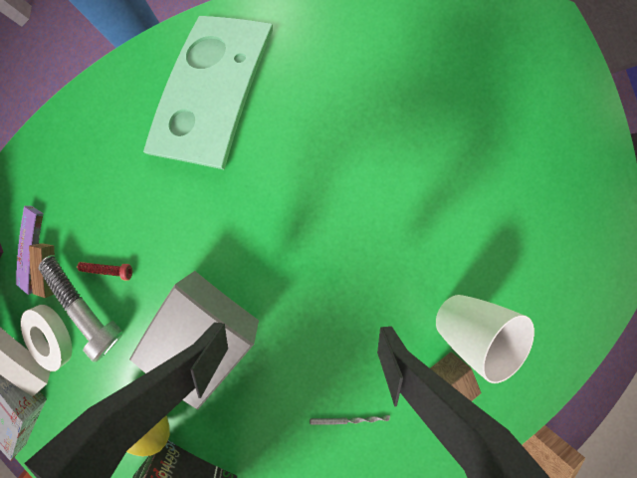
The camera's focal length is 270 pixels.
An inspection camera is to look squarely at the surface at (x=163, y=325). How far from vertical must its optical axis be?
around 0°
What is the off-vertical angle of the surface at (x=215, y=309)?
around 1°
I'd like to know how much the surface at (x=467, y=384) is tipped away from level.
around 0°
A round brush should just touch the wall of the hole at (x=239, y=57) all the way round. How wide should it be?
around 1cm
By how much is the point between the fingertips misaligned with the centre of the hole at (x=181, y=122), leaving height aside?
around 15cm
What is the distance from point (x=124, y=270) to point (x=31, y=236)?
around 12cm
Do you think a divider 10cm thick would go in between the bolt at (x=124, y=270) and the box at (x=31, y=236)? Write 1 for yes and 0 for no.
0
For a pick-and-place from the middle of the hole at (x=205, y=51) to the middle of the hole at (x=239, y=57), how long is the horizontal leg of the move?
around 3cm
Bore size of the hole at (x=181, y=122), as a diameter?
around 2cm
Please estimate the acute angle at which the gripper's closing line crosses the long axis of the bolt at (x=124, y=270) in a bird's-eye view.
around 3°
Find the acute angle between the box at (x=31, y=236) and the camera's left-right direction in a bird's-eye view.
around 68°
